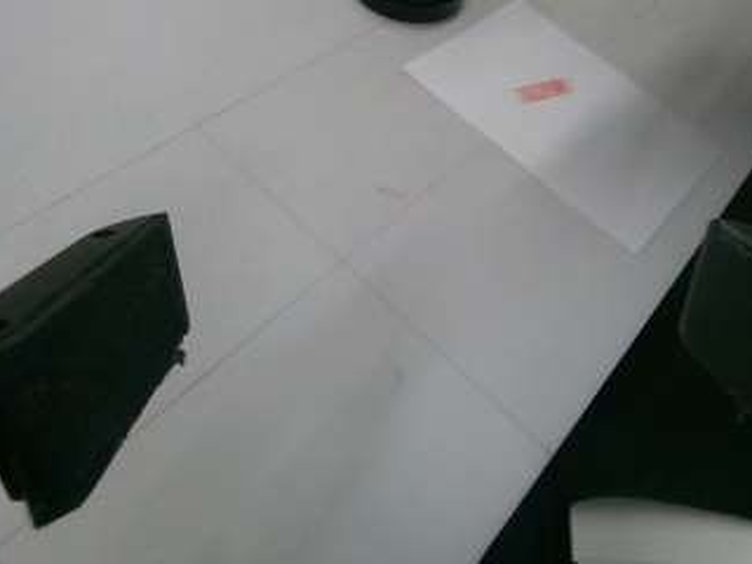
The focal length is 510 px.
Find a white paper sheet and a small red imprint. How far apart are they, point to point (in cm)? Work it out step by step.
White paper sheet: pixel (591, 135), depth ≈ 26.5 cm
Small red imprint: pixel (555, 88), depth ≈ 27.8 cm
Gap in the image plane ≈ 3.3 cm
Depth gap = 27.8 - 26.5 = 1.3 cm
Straight-line distance = sqrt(gap in the image plane^2 + depth gap^2) = sqrt(3.3^2 + 1.3^2) = 3.5 cm
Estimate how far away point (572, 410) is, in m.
0.194
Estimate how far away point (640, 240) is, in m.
0.238
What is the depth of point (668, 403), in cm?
22.2
